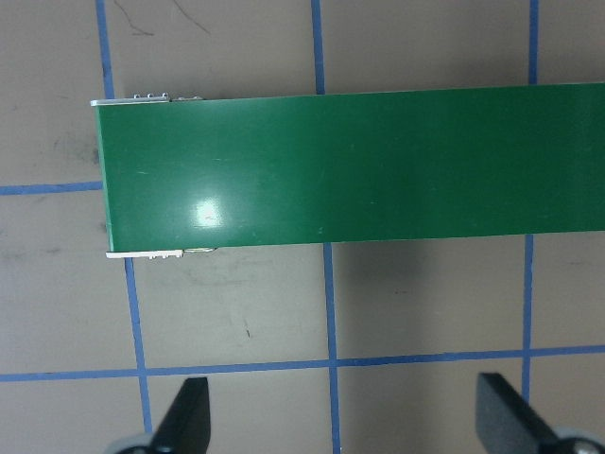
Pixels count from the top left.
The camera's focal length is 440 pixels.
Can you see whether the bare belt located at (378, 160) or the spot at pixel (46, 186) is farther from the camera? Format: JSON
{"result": "spot at pixel (46, 186)"}
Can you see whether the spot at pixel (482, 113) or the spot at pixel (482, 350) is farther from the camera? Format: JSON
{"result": "spot at pixel (482, 350)"}
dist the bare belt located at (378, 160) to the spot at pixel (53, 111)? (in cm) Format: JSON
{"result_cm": 37.7}
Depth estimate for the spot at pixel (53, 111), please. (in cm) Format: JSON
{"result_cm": 50.4}
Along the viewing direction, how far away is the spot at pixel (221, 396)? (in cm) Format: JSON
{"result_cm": 55.1}
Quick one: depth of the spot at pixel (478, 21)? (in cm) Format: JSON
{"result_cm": 48.5}
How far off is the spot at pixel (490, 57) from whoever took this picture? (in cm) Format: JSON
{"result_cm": 49.1}
